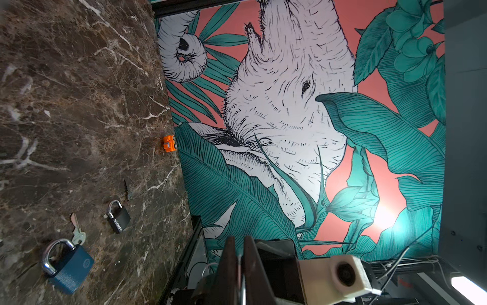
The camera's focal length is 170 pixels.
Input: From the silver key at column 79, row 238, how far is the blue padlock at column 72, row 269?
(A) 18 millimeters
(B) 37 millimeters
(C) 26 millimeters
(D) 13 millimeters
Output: (B) 37 millimeters
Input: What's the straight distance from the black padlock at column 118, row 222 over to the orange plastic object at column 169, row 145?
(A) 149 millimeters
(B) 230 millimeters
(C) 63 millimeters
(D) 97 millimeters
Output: (B) 230 millimeters
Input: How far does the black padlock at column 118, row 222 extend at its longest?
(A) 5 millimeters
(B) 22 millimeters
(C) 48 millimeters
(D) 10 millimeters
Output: (C) 48 millimeters
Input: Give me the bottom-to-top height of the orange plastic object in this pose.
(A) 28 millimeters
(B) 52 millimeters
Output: (A) 28 millimeters
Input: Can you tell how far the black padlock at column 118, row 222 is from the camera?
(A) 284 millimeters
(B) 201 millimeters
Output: (A) 284 millimeters
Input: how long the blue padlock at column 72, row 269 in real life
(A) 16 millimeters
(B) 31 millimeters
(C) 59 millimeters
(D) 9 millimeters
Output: (C) 59 millimeters
